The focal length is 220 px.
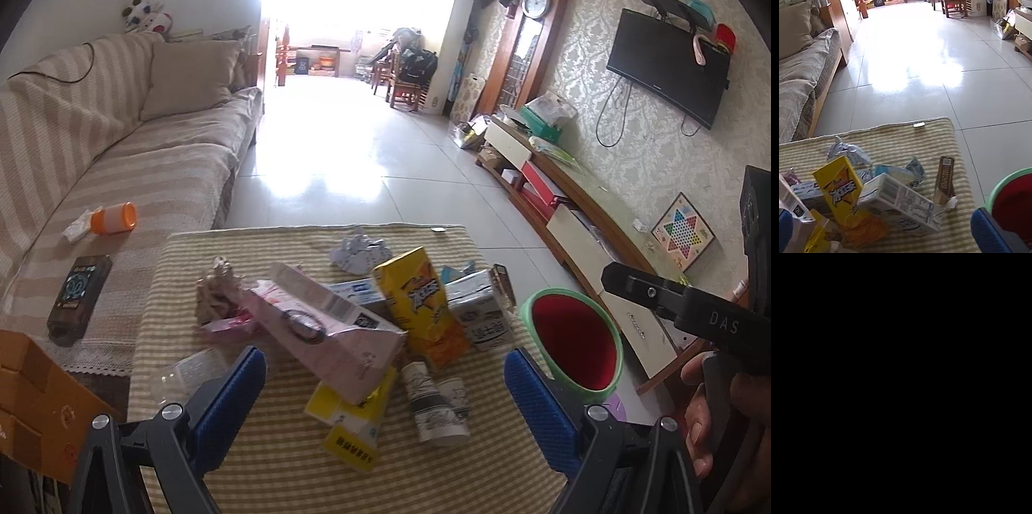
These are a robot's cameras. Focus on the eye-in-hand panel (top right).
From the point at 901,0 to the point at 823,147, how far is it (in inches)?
172.04

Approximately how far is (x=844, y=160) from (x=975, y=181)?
27.65 inches

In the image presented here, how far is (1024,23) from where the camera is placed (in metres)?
1.419

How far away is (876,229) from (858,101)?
1207mm

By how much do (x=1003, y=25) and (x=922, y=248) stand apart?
231.2cm

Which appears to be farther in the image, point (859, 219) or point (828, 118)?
point (828, 118)

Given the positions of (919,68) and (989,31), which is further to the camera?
(989,31)

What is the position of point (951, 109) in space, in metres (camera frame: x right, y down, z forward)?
(0.260, -0.098, 1.229)

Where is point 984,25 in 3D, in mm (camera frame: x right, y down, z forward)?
(979, -1234, 2347)

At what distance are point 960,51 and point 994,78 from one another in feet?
1.721

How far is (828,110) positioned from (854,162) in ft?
3.587

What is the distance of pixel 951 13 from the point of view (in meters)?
2.831

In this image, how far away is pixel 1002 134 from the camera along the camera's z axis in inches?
40.96

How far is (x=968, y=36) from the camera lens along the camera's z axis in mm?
2094

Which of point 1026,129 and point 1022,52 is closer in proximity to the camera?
point 1026,129

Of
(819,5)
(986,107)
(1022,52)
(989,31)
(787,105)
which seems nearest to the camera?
(787,105)

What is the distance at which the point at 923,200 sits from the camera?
0.925 ft

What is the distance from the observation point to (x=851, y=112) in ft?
4.408

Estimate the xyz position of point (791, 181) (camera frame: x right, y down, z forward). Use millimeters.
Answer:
(-212, 101, 360)

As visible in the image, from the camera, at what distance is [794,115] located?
31.58 inches

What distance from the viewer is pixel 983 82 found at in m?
1.399

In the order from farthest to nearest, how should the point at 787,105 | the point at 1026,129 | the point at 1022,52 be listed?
the point at 1022,52 > the point at 1026,129 > the point at 787,105

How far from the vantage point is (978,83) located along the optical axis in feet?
4.571
